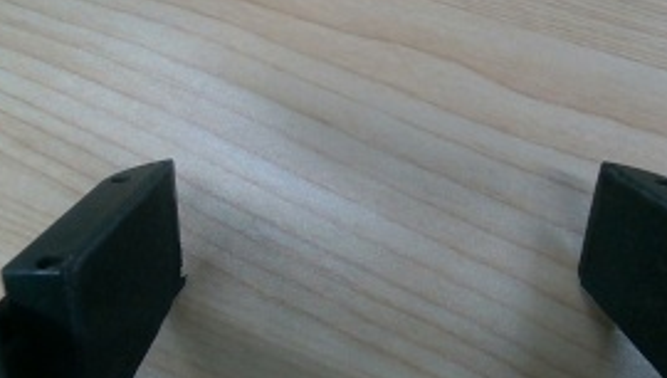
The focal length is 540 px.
1. Which object has the greater depth, the surface at (40, 295) or the surface at (589, 191)? Tell me briefly.
The farther one is the surface at (589, 191).
2. Tell me the distance between the camera and the surface at (127, 302). Tell me briefly.
Depth: 74 millimeters.
3. Estimate depth: the surface at (653, 112). Tell me briefly.
Close to 119 millimeters.
4. Is the surface at (376, 354) less than 40 millimeters away from where the picture was taken?
No.
5. Tell me the distance from the viewpoint to the surface at (127, 11). Tell me briefly.
I'd say 138 millimeters.
